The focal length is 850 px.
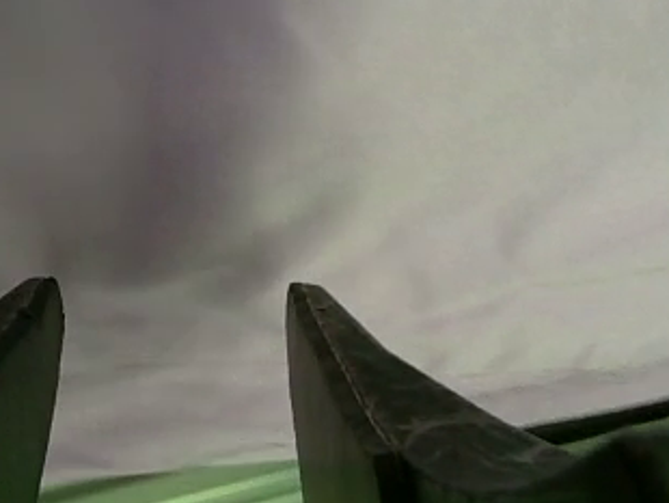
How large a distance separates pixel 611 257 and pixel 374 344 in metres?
0.11

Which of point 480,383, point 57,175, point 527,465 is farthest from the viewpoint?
point 480,383

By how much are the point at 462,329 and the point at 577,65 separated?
80 millimetres

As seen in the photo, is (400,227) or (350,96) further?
(400,227)

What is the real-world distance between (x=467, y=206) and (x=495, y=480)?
4.53 inches

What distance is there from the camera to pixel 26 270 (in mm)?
165

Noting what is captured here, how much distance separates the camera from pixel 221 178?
0.16 meters

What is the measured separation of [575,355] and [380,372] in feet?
0.48

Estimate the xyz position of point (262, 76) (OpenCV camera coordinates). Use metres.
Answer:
(-0.012, -0.030, 0.142)

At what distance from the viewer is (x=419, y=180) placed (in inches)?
6.71

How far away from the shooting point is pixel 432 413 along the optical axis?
91 mm

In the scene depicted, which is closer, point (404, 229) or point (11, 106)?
point (11, 106)

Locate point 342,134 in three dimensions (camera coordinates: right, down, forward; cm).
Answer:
(0.1, -2.1, 15.7)

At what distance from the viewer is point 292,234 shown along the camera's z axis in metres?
0.17

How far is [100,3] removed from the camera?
0.406ft

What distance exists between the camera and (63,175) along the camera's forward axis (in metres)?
0.15

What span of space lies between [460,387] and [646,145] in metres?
0.09

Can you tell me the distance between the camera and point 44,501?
25.2 cm

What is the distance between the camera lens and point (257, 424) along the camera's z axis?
0.758 ft

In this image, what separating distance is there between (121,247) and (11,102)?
0.04 m

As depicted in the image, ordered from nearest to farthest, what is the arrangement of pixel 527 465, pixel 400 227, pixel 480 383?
pixel 527 465
pixel 400 227
pixel 480 383

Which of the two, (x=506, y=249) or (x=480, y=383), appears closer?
(x=506, y=249)

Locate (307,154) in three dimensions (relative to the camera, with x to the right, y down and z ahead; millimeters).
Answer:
(-5, -18, 158)
